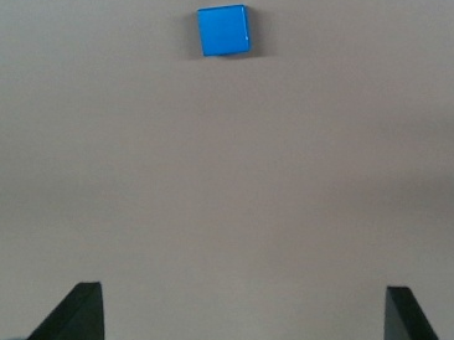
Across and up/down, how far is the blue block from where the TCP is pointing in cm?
Left 4.5 cm; up 11.7 cm.
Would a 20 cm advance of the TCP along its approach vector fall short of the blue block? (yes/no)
Yes.
